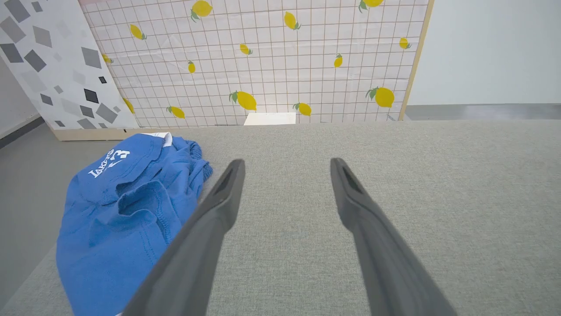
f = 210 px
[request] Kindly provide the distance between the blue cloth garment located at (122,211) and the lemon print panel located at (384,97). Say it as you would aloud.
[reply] ninety-five centimetres
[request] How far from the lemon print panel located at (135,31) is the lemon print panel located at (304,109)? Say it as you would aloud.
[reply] seventy-four centimetres
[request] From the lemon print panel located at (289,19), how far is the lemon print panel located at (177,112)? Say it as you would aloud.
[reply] sixty-five centimetres
